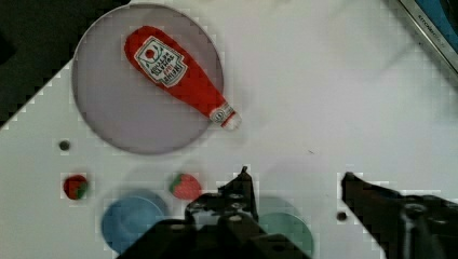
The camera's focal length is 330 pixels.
The width across the ketchup at pixel (177, 72) works out to 6.2cm.
The estimate for the length of the ketchup at pixel (177, 72) is 21.6cm.
The plate at pixel (113, 118) has a depth from the camera of 54.4cm.
